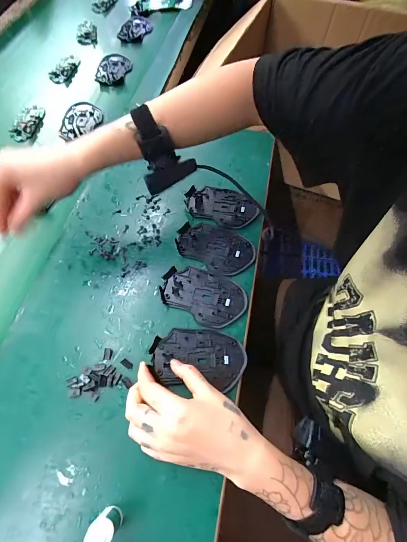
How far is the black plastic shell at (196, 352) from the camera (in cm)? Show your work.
Edge pixels: (149, 352), (246, 364)
Real span ≈ 12.1 cm
Apparent span = √((246 − 149)² + (364 − 352)²) = 98 px
Focal length ≈ 280 px
Distance = focal length × real span ÷ apparent span = 280 × 12.1 ÷ 98 = 34.6 cm
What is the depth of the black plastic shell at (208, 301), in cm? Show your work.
Edge pixels: (159, 286), (243, 313)
Real span ≈ 12.1 cm
Apparent span = √((243 − 159)² + (313 − 286)²) = 88 px
Distance = focal length × real span ÷ apparent span = 280 × 12.1 ÷ 88 = 38.5 cm
